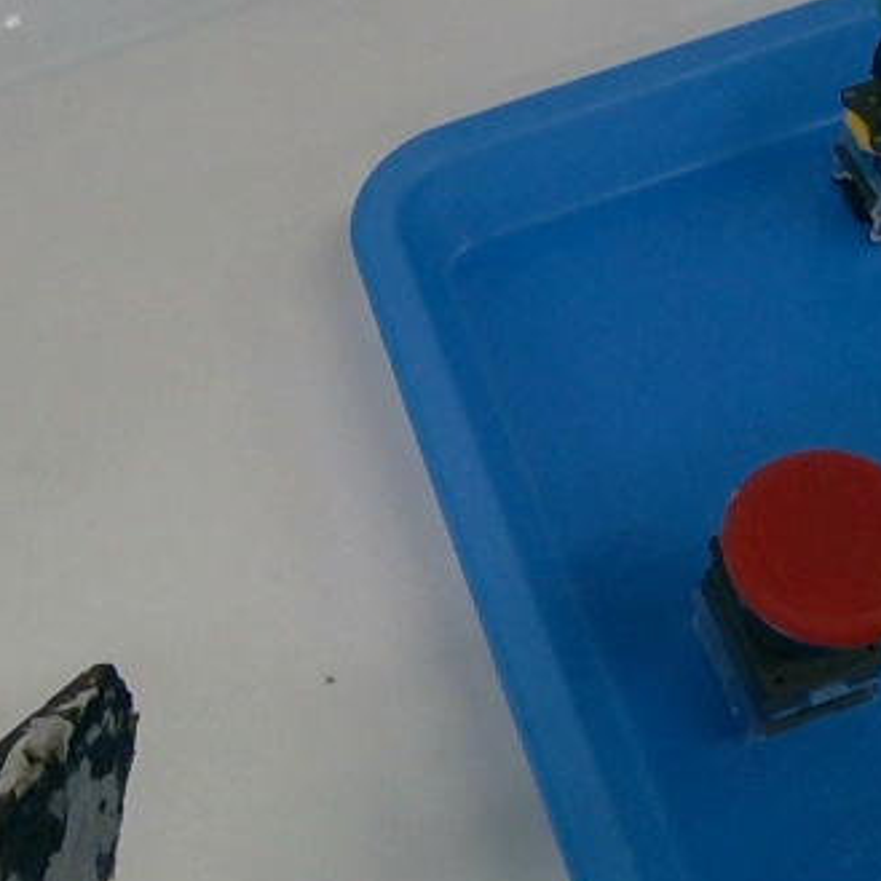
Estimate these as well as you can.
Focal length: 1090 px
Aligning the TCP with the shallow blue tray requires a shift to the right.
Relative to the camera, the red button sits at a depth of 19.7 centimeters.
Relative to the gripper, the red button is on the right.
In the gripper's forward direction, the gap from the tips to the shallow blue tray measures 22.4 centimeters.
